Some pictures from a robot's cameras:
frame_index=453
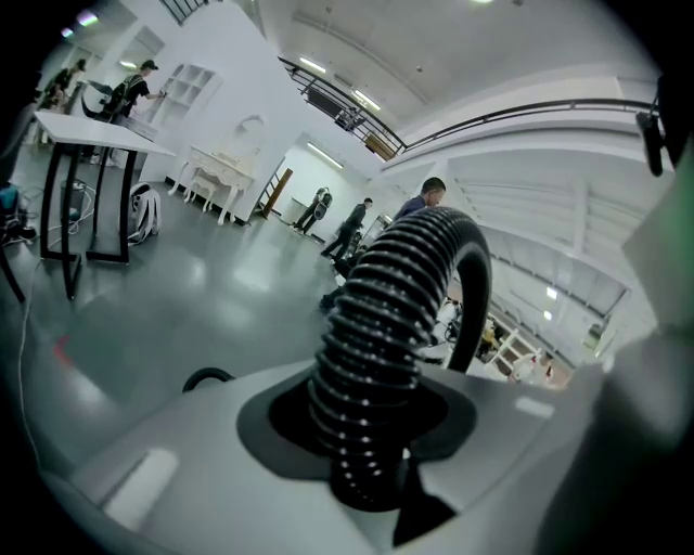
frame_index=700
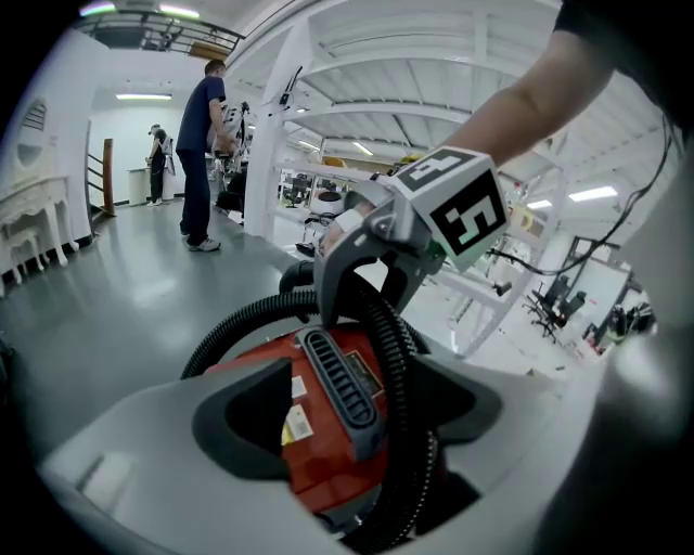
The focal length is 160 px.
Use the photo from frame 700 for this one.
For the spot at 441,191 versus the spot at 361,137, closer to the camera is the spot at 441,191.
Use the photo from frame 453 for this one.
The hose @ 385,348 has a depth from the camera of 0.2 feet.
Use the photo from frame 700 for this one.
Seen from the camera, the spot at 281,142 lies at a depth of 3.8 feet.
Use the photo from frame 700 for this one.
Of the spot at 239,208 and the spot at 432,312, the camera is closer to the spot at 432,312.
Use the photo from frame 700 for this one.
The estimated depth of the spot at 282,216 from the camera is 4.3 feet.
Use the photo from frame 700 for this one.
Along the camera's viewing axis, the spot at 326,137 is 4.8 feet out.
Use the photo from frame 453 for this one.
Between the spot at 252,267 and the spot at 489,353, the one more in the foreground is the spot at 489,353.
